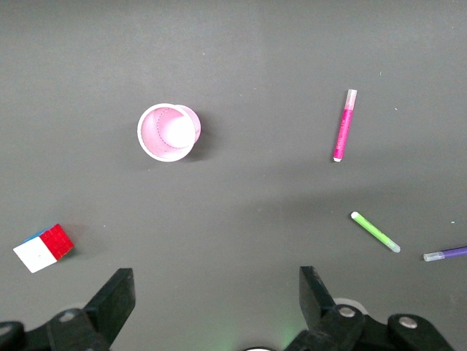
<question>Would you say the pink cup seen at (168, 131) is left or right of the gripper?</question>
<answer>The pink cup seen at (168, 131)? left.</answer>
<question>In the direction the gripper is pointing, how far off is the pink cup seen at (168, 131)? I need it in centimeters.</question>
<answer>Roughly 37.8 centimeters.</answer>
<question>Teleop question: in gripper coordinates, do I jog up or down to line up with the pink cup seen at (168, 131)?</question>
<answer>It's up.</answer>
